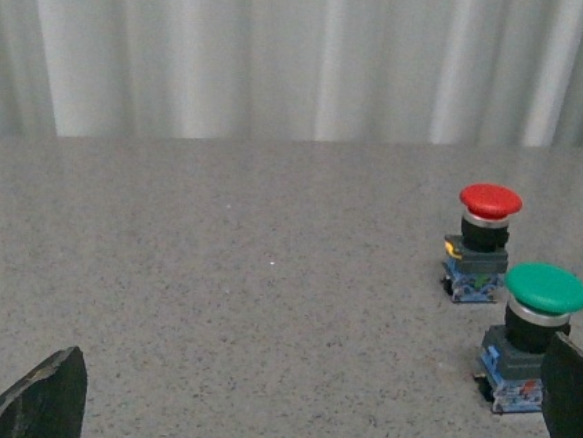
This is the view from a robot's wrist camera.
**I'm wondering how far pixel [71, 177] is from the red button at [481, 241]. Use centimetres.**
Going straight from the red button at [481, 241] to pixel [71, 177] covers 39.9 centimeters.

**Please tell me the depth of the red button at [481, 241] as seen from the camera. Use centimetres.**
The estimated depth of the red button at [481, 241] from the camera is 36.8 centimeters.

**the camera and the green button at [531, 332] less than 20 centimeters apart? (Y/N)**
N

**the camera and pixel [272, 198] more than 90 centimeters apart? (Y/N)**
N

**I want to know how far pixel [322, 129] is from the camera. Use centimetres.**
Along the camera's viewing axis, pixel [322, 129] is 67.3 centimeters out.

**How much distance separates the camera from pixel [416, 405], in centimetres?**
The camera is separated from pixel [416, 405] by 29.9 centimeters.

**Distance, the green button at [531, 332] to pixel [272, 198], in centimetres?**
The vector from the green button at [531, 332] to pixel [272, 198] has a length of 29.6 centimeters.

